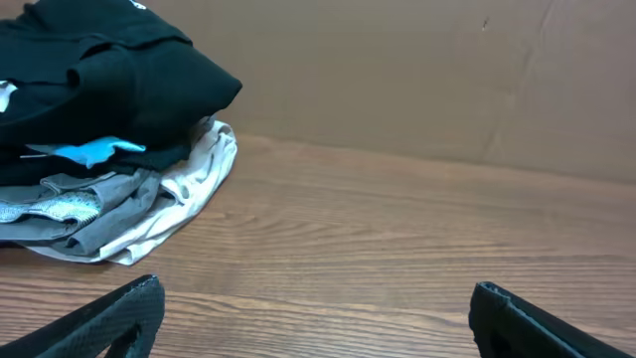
lateral correction for the black garment at x=99, y=81 (cm) = 18.1 left
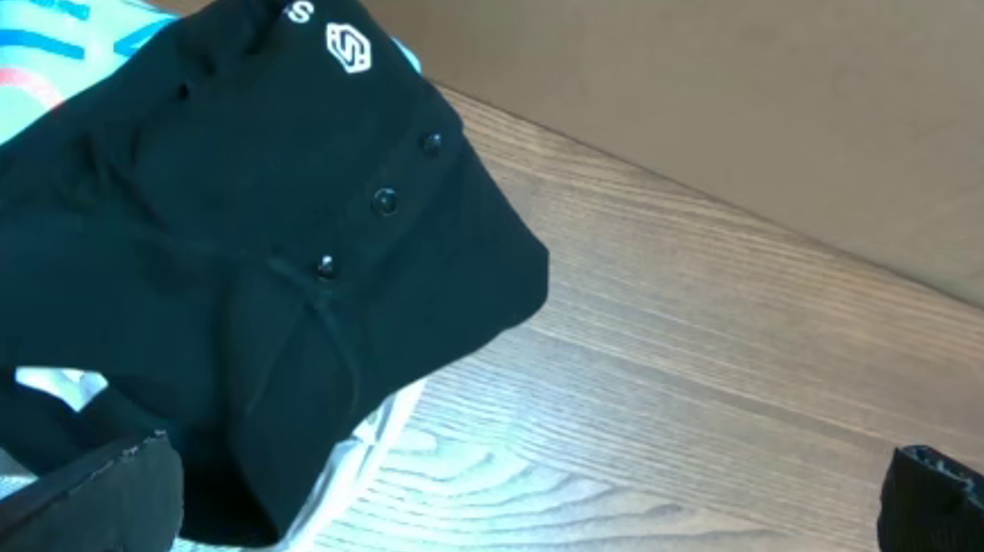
lateral correction for the light-blue shirt at x=10, y=51 (cm) = 22.5 left
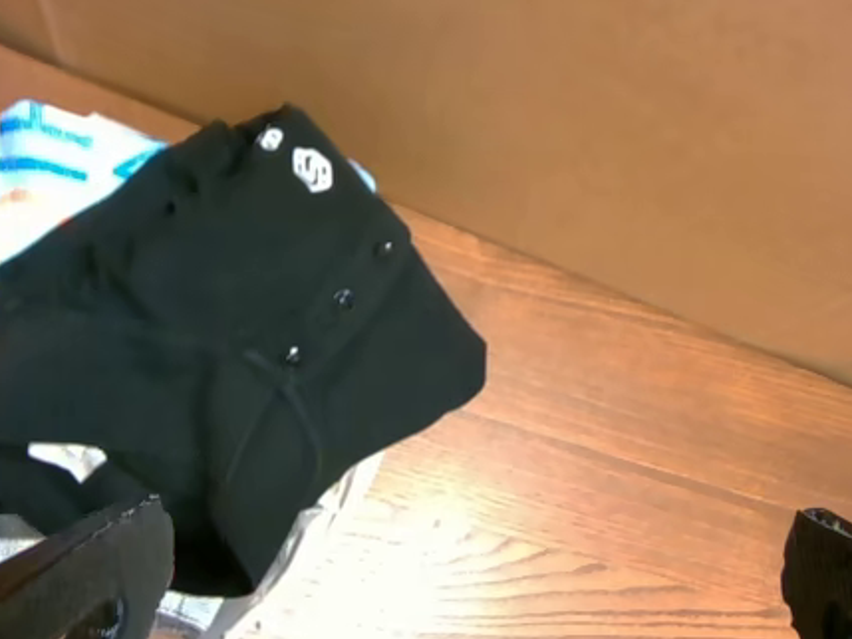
lateral correction for the light blue shirt at x=12, y=173 (cm) = 23.6 left
